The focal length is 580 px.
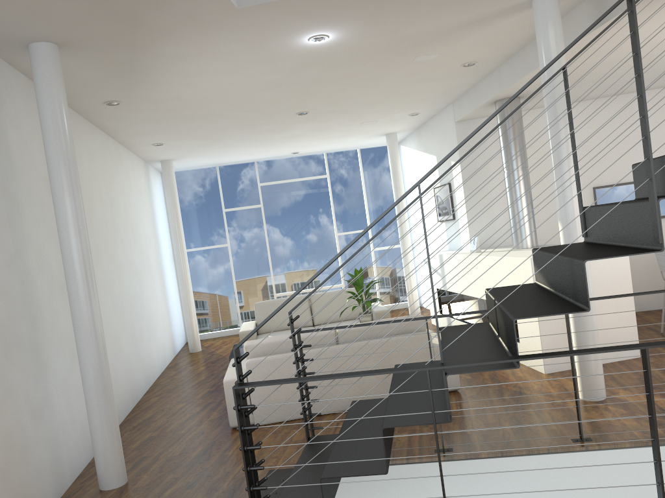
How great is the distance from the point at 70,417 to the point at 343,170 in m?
5.74

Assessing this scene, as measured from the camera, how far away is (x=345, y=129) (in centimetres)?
667

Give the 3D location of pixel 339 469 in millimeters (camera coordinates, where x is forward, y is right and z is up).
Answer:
(2124, 25, -760)

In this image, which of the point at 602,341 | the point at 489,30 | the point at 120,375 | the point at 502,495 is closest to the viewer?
the point at 502,495

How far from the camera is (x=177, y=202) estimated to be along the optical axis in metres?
7.11

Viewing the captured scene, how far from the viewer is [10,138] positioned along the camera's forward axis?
3115 mm

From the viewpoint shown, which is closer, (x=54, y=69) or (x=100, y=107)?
(x=54, y=69)

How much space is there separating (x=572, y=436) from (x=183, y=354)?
5.21m

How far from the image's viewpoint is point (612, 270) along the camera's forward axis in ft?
13.7

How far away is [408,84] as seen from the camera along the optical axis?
498cm

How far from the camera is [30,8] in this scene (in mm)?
2615

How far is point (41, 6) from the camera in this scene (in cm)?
261

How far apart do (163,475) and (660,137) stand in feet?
18.0

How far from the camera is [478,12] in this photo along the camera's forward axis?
3467 millimetres

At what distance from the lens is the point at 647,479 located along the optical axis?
277 centimetres

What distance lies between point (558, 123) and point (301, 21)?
159 cm

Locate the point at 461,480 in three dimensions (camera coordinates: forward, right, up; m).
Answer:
(2.92, 0.65, -1.10)

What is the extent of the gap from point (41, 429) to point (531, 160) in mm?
5013

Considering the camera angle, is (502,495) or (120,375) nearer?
(502,495)

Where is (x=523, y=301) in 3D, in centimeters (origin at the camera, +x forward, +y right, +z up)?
(228, 76, -15)

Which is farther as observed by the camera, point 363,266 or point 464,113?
point 363,266

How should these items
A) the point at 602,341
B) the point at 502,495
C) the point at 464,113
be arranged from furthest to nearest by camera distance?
the point at 464,113 > the point at 602,341 > the point at 502,495

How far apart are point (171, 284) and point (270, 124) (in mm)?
2847
